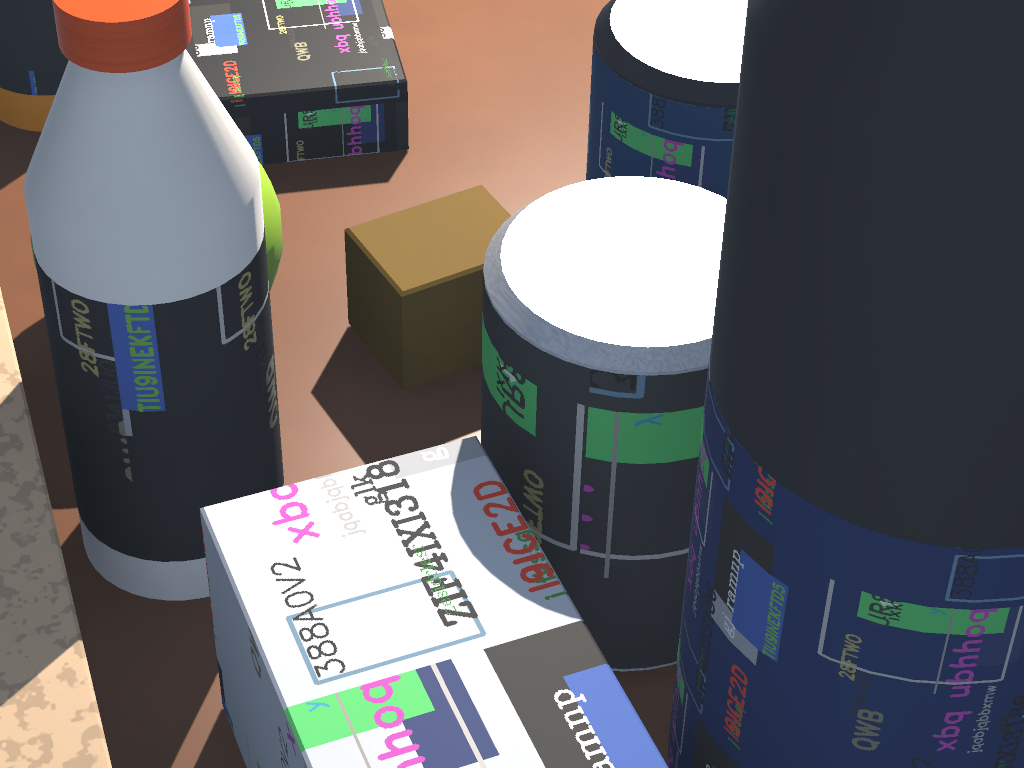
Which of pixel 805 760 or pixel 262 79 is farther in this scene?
pixel 262 79

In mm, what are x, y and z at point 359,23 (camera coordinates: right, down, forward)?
(-53, -126, 718)

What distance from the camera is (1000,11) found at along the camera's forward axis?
300mm

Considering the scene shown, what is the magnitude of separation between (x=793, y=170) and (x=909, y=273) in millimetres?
25

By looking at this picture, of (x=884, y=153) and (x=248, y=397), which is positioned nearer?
(x=884, y=153)

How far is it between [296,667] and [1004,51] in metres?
0.21

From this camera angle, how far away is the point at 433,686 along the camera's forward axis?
0.44 meters

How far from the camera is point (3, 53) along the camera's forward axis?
69.7cm

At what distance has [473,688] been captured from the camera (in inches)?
17.21

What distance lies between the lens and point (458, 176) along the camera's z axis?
0.70m

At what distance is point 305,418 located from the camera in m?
0.61

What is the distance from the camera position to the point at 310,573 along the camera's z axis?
462mm

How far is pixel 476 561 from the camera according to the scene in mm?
465

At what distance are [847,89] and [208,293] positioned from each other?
216mm

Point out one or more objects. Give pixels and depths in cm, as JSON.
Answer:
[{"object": "bottle", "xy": [152, 293], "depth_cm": 48.2}, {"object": "can", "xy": [605, 393], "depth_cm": 46.9}]

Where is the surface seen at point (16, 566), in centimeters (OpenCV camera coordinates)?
(-11.4, 4.2, 47.2)

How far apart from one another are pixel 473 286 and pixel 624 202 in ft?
0.35

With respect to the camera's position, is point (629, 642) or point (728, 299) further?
point (629, 642)
